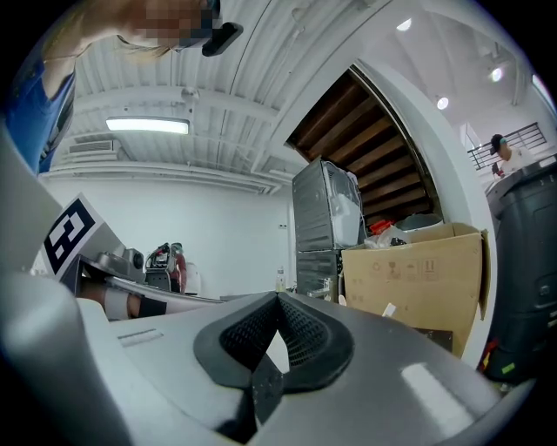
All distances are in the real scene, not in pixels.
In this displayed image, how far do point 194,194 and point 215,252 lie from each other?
1.216 meters

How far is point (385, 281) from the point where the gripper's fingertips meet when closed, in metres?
0.491

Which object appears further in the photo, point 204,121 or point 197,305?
point 204,121

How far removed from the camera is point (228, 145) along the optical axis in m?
1.971

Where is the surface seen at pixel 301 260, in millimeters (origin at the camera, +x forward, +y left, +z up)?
(1273, -232, -338)

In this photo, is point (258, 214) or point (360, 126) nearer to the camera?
point (360, 126)

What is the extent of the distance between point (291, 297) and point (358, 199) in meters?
1.406

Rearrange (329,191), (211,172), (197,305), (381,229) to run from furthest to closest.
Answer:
(211,172)
(329,191)
(381,229)
(197,305)

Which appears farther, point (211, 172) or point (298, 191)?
point (211, 172)

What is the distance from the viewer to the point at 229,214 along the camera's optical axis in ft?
8.428

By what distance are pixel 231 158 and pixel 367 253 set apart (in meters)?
2.617

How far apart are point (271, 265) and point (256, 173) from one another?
6.152 feet

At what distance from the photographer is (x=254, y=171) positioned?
225.2 cm

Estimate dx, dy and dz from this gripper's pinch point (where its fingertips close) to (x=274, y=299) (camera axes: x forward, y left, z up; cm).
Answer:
(-1.0, -0.4, -0.5)

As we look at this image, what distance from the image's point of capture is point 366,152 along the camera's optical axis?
146.2cm

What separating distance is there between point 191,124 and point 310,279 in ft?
7.219

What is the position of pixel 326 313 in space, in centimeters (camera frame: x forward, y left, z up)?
(6.7, -2.9, -5.1)

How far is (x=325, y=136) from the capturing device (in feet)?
5.195

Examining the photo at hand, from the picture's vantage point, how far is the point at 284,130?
1505 mm

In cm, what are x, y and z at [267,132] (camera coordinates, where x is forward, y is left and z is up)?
(159.6, 14.6, 129.0)

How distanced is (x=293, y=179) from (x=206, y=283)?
2250 mm

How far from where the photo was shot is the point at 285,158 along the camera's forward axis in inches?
80.40

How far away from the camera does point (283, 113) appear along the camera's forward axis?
1.269m

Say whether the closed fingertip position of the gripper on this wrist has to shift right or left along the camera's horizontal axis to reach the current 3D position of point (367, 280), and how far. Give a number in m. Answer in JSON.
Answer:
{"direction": "right", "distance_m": 0.359}

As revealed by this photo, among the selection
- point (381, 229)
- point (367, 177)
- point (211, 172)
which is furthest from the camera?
point (211, 172)

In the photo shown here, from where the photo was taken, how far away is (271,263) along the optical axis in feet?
9.061

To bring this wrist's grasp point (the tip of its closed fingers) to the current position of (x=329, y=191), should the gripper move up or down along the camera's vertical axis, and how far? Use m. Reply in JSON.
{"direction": "up", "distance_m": 0.347}
